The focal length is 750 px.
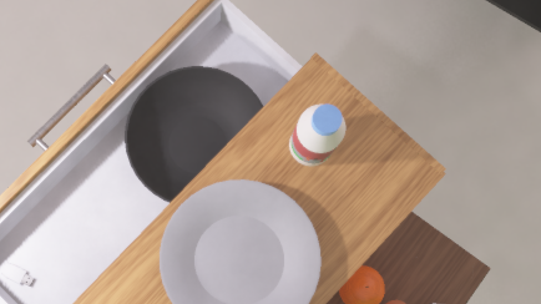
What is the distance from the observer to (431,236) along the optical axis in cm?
121.7

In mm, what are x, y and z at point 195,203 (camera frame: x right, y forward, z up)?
(-85, 836, -58)

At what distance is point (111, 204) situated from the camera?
0.923m

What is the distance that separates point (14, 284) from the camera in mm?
889

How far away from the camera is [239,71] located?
97.7 cm

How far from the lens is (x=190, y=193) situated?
85.5cm

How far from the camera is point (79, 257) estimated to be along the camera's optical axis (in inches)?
35.59

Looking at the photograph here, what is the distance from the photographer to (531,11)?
7.390ft

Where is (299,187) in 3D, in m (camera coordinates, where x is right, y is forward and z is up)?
(0.033, 0.868, -0.041)

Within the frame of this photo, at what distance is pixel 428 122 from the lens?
216.7 centimetres

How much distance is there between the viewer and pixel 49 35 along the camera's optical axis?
2124 millimetres
